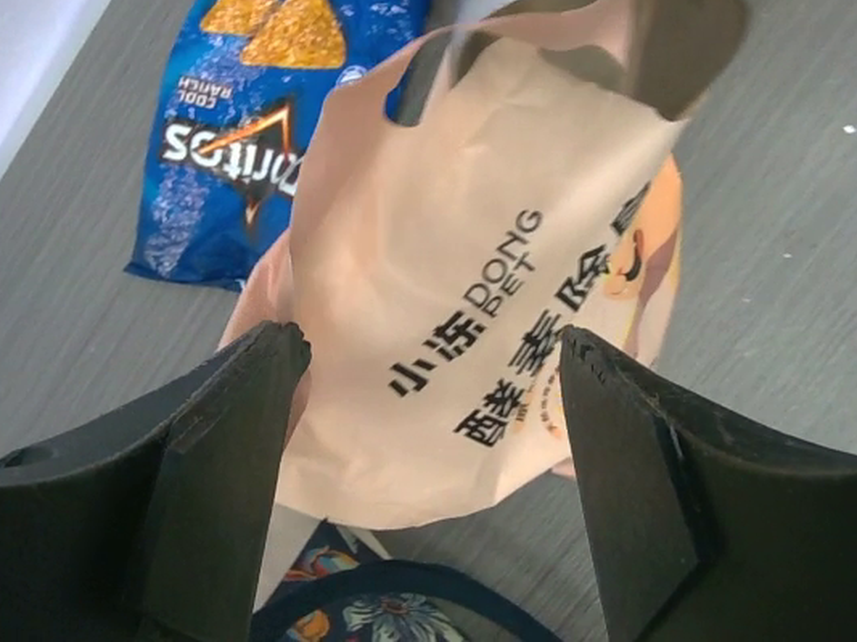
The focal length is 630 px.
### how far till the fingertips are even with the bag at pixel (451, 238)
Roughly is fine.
Approx. 0.03 meters.

